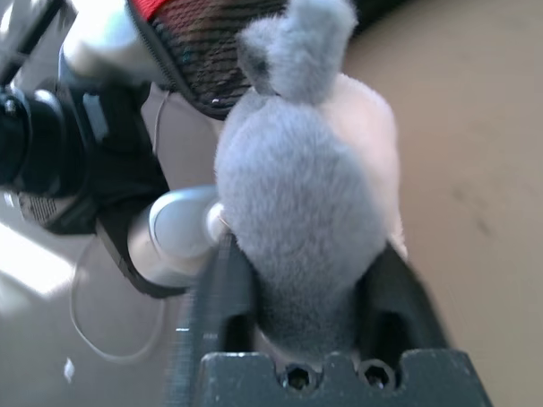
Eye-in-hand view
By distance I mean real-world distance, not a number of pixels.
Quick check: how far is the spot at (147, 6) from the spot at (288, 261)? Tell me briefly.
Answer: It's about 14 cm.
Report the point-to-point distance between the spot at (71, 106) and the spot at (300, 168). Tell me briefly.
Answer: I get 27 cm.
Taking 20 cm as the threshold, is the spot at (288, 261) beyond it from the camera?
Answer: No.
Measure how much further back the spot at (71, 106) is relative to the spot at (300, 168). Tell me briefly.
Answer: 20 cm.
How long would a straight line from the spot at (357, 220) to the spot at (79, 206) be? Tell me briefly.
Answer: About 25 cm, straight-line.
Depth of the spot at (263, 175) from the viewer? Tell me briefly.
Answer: About 8 cm.
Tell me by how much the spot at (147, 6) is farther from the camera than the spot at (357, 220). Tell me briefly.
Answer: About 7 cm further away.
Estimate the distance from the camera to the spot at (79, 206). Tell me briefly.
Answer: Roughly 27 cm from the viewpoint.
